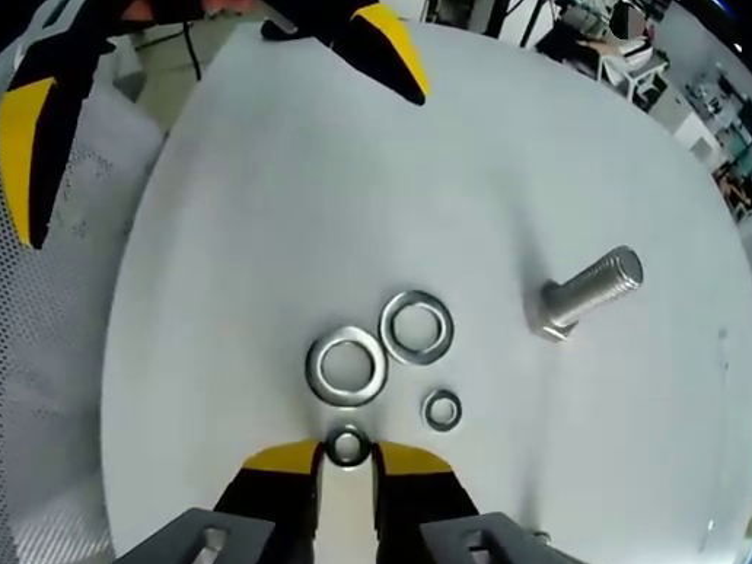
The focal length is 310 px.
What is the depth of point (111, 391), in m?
0.127
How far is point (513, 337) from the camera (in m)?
0.135
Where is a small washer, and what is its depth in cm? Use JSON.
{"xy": [414, 298], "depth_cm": 14.0}
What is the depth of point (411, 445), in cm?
12.1
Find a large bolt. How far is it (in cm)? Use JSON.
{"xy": [592, 287], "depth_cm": 9.5}
